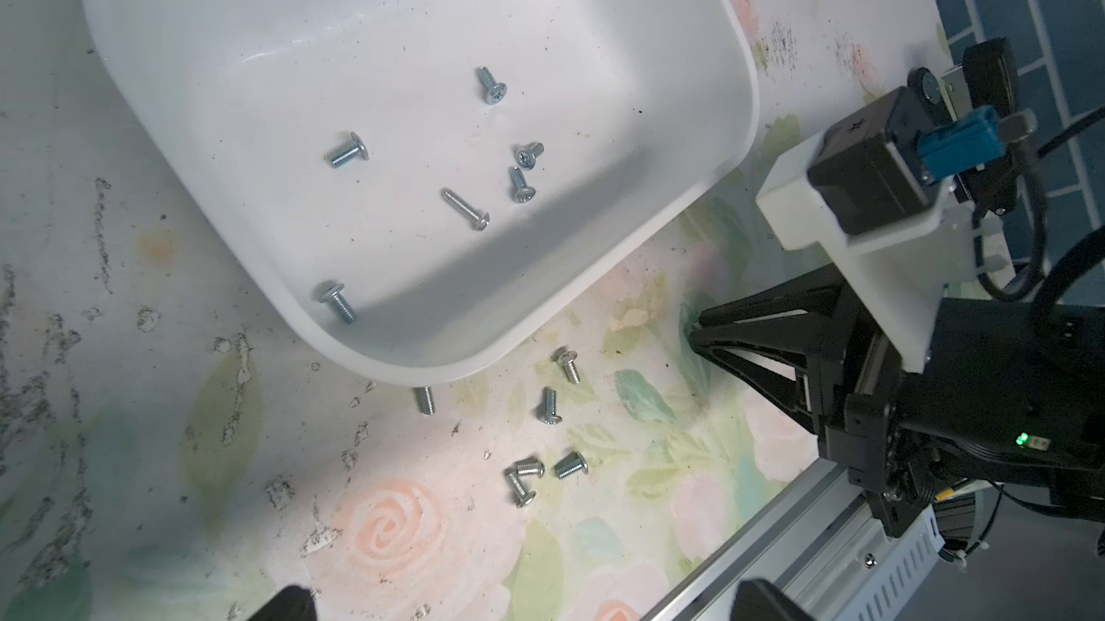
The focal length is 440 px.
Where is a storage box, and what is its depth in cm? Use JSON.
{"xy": [142, 110], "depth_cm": 11.6}
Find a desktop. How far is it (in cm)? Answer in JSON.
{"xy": [115, 463], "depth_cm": 15.7}
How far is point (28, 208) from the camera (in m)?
0.152
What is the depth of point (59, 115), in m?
0.157
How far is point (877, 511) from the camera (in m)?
0.333
